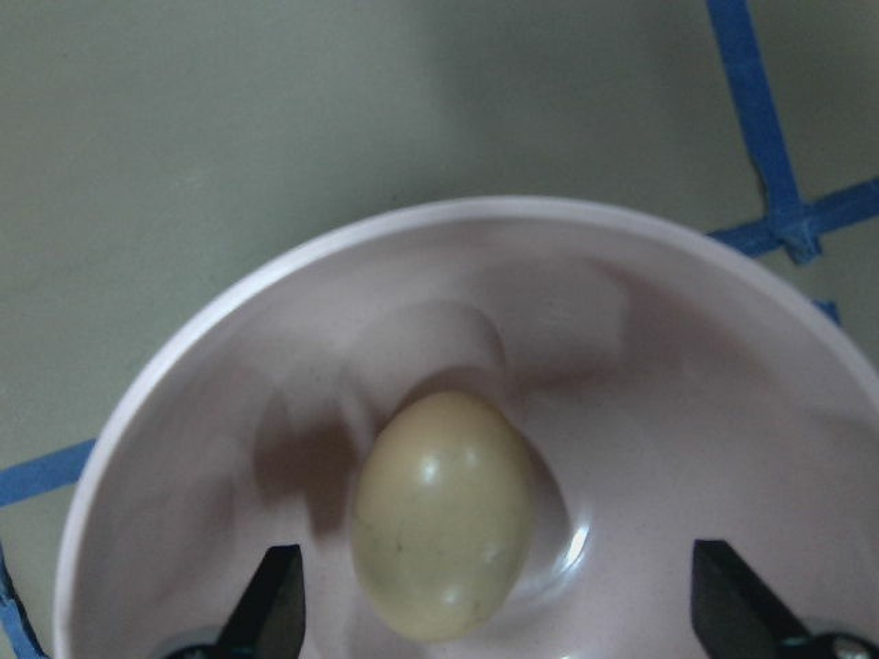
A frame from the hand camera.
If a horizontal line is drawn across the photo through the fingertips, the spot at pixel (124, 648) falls below it.
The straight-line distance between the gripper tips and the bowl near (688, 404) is 65 millimetres.
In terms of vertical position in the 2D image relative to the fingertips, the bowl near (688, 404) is further up.
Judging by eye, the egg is 141 millimetres from the camera.
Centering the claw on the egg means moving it 12 millimetres left and 23 millimetres up.
